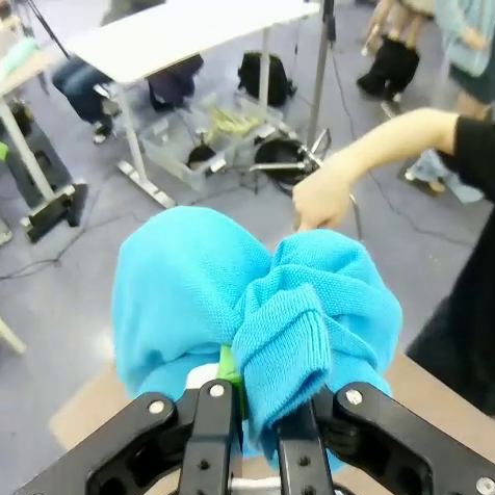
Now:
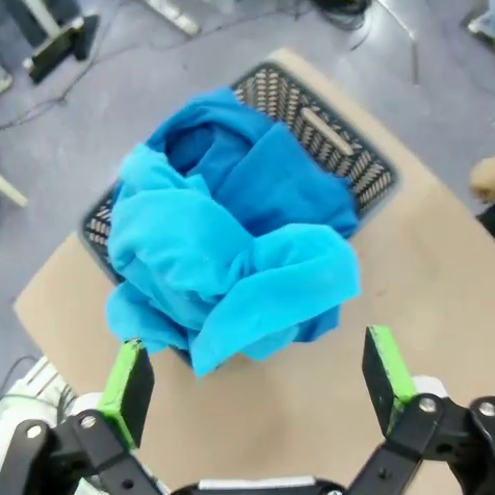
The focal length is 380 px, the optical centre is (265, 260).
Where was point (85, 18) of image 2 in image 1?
[76, 186]
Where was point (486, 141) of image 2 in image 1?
[427, 278]
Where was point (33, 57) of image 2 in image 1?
[30, 217]
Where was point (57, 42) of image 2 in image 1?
[52, 205]
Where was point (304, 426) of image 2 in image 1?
out of view
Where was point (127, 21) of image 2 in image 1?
[112, 193]
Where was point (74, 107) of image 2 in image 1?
[68, 268]
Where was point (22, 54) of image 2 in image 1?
[20, 212]
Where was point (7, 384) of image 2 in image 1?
out of view
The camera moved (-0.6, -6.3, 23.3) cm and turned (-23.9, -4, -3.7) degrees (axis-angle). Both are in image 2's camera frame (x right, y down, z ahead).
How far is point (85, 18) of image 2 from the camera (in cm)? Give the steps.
In image 1: (76, 186)
Lens distortion: too large to triangulate
Depth ≈ 151.3 cm
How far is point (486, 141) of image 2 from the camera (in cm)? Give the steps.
In image 1: (427, 278)
Lens distortion: too large to triangulate
Depth ≈ 143.3 cm
